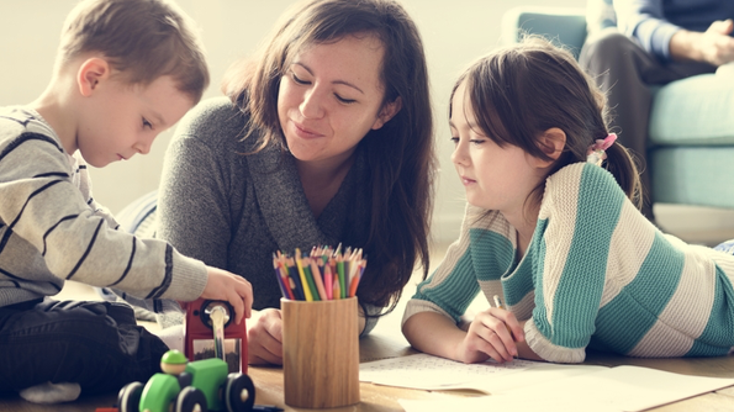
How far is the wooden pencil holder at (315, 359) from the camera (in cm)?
99.0
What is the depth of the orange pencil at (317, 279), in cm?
97.0
